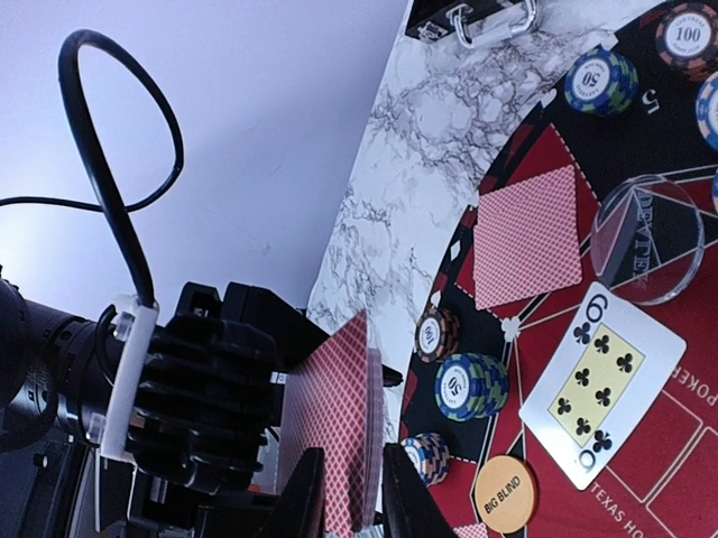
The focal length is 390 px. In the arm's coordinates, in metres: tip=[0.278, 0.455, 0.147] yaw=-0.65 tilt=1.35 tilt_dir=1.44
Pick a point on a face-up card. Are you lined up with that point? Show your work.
Face-up card: pixel (611, 364)
Going straight down, the gripper lands at: (354, 462)
Gap right in the picture ~ 0.009 m
Gap up in the picture ~ 0.033 m
Picture right, in the arm's axes = (cos(yaw), sin(yaw)) = (cos(-0.65), sin(-0.65)) = (0.796, -0.605)
Picture up, in the arm's axes = (-sin(yaw), cos(yaw)) = (0.605, 0.796)
Move = gap right * picture right + gap up * picture up = 0.009 * (0.796, -0.605) + 0.033 * (0.605, 0.796) = (0.027, 0.021) m
Goal = tip + move = (0.278, 0.455) + (0.027, 0.021) = (0.305, 0.476) m
Distance to move = sqrt(0.027**2 + 0.021**2) = 0.034 m
Lined up (within 0.02 m)? 0.034 >= 0.02, so no
